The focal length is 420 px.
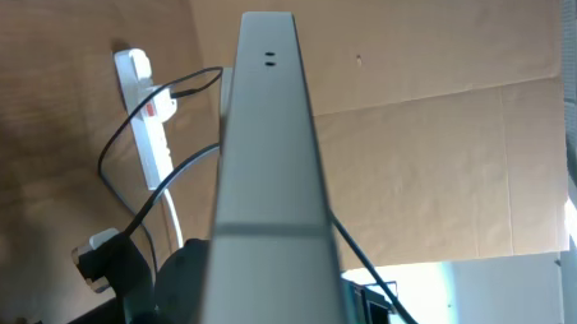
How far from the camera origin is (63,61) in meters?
0.45

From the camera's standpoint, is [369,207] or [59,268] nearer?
[59,268]

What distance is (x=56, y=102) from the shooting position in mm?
425

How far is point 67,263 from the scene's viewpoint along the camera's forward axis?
0.41m

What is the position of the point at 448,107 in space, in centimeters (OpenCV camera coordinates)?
(35.2, -12.1, 93.6)

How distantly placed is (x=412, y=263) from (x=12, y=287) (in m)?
0.90

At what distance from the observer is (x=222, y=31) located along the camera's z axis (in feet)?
3.11

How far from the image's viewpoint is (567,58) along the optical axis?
2759 millimetres

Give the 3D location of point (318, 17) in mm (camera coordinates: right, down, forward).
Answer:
(65, -321, 914)

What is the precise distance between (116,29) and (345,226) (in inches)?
27.31

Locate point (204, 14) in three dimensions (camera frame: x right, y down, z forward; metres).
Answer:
(-0.195, -0.343, 0.944)

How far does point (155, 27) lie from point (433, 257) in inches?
32.22

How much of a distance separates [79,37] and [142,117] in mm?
134

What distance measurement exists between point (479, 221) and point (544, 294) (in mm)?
3150

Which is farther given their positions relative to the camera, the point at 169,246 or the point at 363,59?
the point at 363,59

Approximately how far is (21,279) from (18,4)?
0.26 metres

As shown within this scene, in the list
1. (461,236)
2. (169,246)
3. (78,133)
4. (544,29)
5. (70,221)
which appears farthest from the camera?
(461,236)

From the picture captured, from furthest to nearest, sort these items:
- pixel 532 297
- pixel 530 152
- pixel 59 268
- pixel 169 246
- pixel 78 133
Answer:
pixel 532 297, pixel 530 152, pixel 169 246, pixel 78 133, pixel 59 268

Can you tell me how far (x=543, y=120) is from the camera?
3.018ft

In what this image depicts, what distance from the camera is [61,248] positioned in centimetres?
40.3

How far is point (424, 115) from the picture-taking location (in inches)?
37.25

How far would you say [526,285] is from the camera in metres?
3.53

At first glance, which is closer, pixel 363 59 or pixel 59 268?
pixel 59 268
